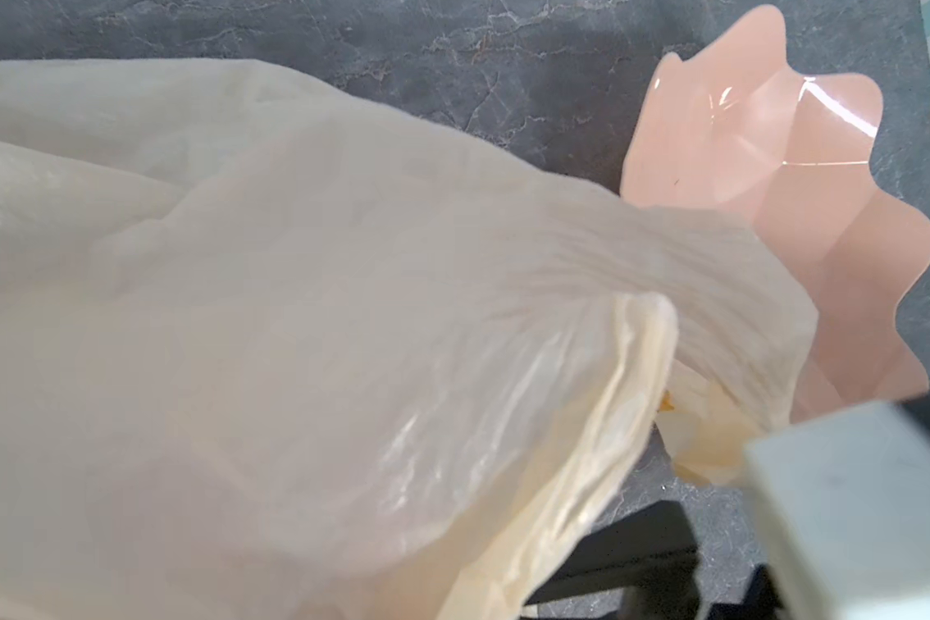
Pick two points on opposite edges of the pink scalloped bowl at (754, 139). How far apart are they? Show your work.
Real span ≈ 23.9 cm
Opposite edges: (688, 60), (924, 371)
Span in pixels = sqrt((924 - 688)^2 + (371 - 60)^2) = 390 px
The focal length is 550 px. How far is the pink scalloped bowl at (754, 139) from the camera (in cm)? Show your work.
Depth = focal length * real span / span in pixels = 550 * 23.9 / 390 = 33.7 cm
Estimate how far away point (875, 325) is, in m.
0.363
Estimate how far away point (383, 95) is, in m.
0.293
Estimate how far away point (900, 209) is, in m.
0.359
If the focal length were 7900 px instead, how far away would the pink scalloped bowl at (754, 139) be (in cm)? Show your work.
Depth = focal length * real span / span in pixels = 7900 * 23.9 / 390 = 484.1 cm
